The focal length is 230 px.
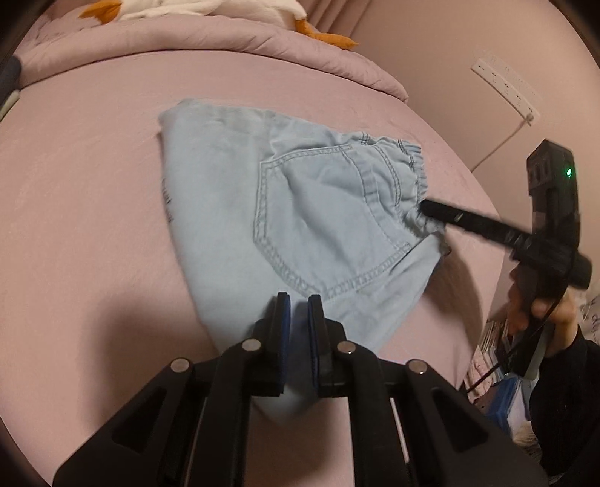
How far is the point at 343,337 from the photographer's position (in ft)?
0.273

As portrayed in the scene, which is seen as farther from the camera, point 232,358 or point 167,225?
point 167,225

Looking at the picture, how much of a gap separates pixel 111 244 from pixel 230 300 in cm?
7.8

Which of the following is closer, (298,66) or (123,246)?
(123,246)

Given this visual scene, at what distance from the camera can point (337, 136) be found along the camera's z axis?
0.205 metres

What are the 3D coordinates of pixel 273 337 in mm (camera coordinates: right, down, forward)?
(-10, 34, 79)

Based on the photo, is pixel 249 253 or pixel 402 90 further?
pixel 402 90

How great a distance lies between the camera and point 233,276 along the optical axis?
4.38 inches

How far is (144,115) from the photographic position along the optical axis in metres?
0.154

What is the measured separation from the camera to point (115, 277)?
0.091m

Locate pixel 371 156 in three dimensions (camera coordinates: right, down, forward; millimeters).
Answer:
(65, -79, 192)

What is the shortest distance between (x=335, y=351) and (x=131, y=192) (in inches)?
5.82

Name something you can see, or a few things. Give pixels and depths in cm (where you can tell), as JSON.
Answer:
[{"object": "pink bed sheet", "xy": [81, 239]}, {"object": "light blue denim pants", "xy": [300, 209], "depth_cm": 14.6}, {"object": "wall power strip", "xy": [504, 87]}]

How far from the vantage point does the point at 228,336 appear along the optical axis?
3.83 inches

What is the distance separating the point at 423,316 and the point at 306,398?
0.424 ft

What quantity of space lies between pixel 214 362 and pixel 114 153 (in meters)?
0.169

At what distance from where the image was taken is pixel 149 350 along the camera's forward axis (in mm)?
83

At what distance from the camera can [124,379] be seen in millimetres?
70
